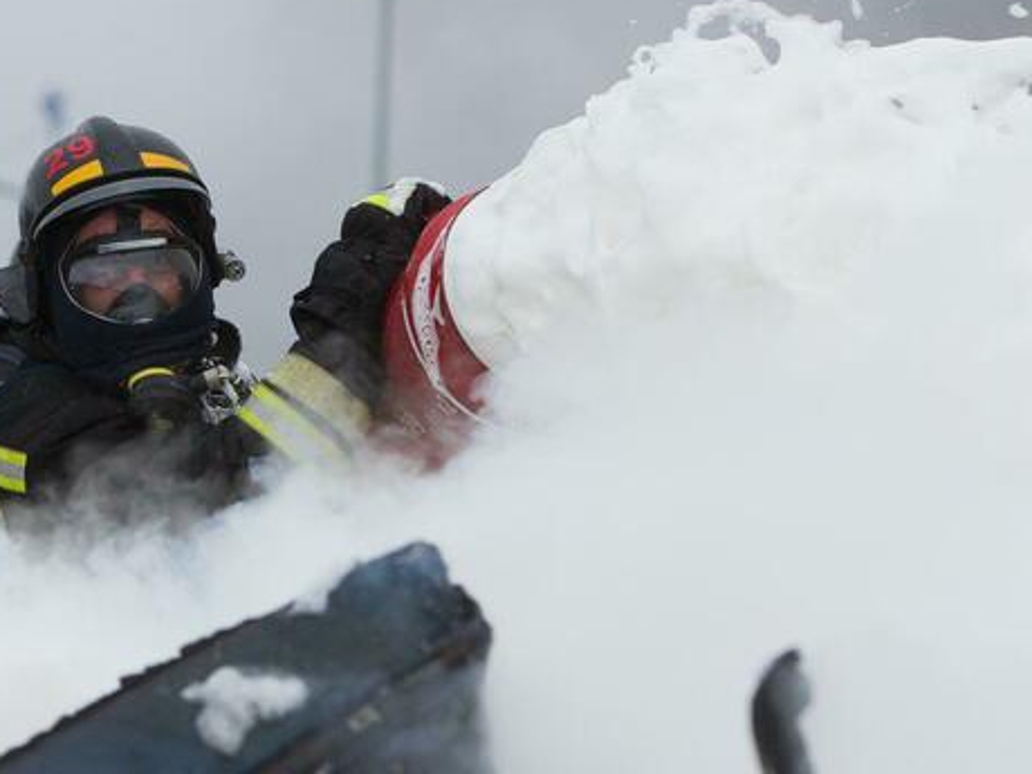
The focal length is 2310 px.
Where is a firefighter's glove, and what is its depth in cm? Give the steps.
Position in the image: (362, 283)
Edge pixels: (326, 369), (404, 180)
Size in pixels = sqrt((404 - 326)**2 + (369 - 180)**2) = 204 px
Real size ~ 22.0 cm
Distance = focal length * real size / size in pixels = 2310 * 22.0 / 204 = 249.1 cm
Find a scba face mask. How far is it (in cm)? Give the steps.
Position in the image: (131, 297)
Edge pixels: (52, 337), (205, 259)
Size in pixels = sqrt((205 - 52)**2 + (337 - 259)**2) = 172 px
Real size ~ 20.9 cm
Distance = focal length * real size / size in pixels = 2310 * 20.9 / 172 = 280.7 cm
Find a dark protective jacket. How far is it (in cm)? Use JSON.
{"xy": [196, 452], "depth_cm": 250.7}
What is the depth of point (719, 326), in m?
1.96
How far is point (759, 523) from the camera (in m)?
1.91
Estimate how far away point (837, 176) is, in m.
1.92
